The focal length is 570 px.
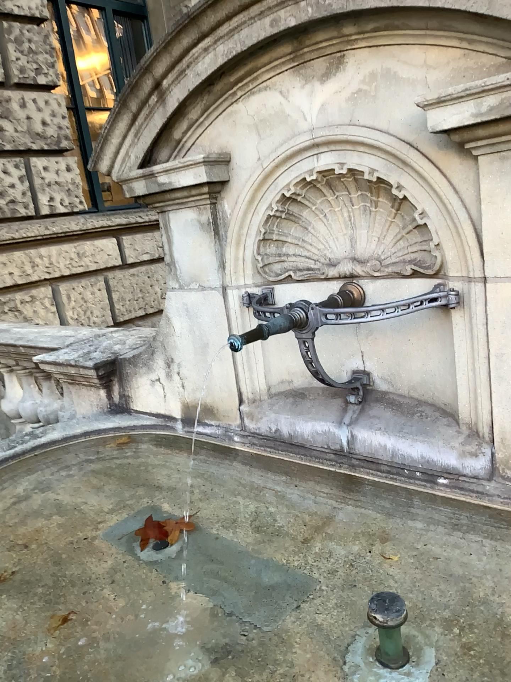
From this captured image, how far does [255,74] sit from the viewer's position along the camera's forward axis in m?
1.71

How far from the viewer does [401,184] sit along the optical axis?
1529 mm

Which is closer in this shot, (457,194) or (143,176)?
(457,194)

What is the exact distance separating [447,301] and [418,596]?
742 millimetres

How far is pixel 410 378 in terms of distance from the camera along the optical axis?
1760 mm

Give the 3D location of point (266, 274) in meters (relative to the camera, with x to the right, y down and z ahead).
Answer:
(0.04, -0.20, 1.96)

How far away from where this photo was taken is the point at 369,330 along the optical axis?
1.83m

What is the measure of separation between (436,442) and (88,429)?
1.54 m

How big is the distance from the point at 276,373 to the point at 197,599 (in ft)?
2.87

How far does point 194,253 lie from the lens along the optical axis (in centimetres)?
207

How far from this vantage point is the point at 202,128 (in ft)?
6.24

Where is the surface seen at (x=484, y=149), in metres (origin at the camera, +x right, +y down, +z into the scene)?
(0.53, -0.43, 1.31)

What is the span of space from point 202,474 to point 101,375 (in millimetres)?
761

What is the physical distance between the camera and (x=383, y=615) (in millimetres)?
1189

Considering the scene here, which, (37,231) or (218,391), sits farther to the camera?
(37,231)

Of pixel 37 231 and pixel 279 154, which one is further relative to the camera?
pixel 37 231

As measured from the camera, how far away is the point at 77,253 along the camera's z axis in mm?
4785

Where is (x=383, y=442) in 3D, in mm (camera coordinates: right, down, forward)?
(393, 331, 1725)

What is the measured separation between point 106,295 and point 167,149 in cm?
309

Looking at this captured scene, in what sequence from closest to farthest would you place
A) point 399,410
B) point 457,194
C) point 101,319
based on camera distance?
point 457,194 < point 399,410 < point 101,319

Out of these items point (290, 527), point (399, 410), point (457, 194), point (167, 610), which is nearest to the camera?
point (167, 610)

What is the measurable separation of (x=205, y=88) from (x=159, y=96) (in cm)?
15

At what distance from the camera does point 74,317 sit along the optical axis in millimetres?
4781
